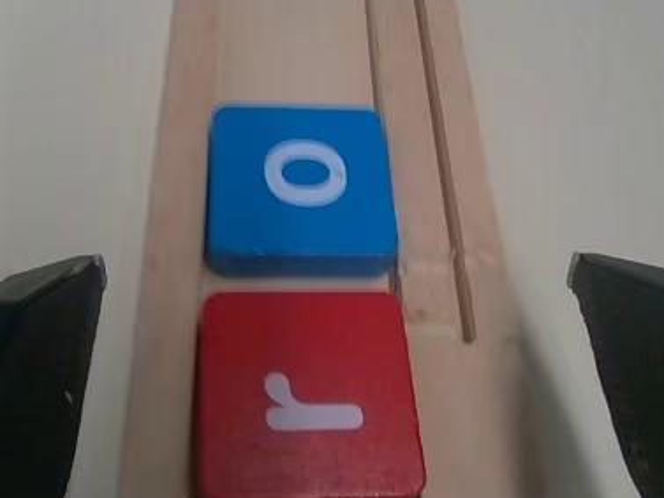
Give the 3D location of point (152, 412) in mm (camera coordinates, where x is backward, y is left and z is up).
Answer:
(-110, 29, -26)

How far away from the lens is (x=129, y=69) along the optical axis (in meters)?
0.152

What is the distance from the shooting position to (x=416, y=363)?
122 mm

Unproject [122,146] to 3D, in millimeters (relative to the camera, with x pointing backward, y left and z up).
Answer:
(-142, 44, 21)

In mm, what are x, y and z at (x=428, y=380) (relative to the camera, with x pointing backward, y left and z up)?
(-120, -16, -22)

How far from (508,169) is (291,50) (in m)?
0.056

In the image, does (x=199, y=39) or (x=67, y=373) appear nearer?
(x=67, y=373)

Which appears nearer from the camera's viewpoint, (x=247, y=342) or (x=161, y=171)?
(x=247, y=342)

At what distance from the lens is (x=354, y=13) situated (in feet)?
0.546

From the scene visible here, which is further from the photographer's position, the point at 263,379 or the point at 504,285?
the point at 504,285

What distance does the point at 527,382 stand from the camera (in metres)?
0.124

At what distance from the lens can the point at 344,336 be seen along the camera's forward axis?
11.1cm

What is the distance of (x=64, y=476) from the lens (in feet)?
0.266

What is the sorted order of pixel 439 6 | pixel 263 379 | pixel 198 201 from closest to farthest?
pixel 263 379
pixel 198 201
pixel 439 6

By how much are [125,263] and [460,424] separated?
66mm

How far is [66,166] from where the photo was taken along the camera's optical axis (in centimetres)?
13.8

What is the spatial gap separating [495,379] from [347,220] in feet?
0.123

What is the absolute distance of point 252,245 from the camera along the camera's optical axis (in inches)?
4.60

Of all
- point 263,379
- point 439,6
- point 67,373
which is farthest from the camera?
point 439,6

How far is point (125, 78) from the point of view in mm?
151

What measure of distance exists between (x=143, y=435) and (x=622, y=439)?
0.069 meters

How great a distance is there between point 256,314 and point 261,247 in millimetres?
12
